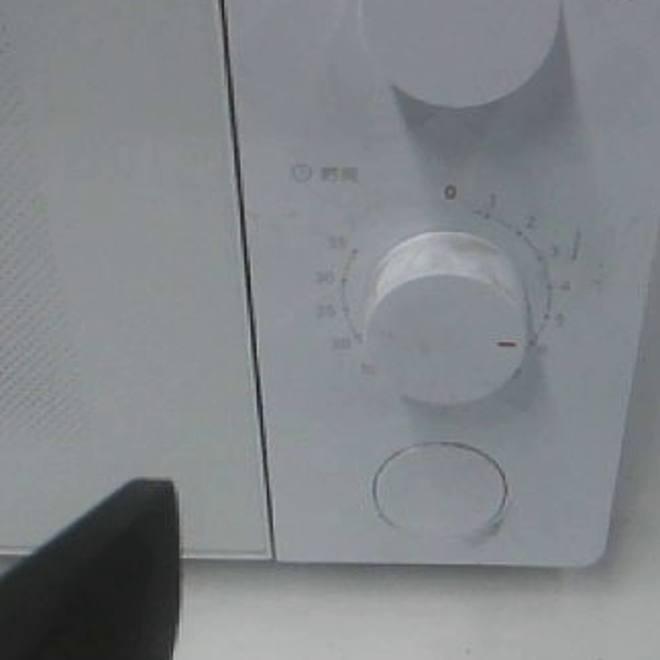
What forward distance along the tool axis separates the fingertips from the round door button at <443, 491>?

Counting only the direction the gripper points, the round door button at <443, 491> is ahead of the jaw tips by 0.133 meters.

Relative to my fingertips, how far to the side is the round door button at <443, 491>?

Laterally, the round door button at <443, 491> lies away from the gripper tips by 0.005 meters left.

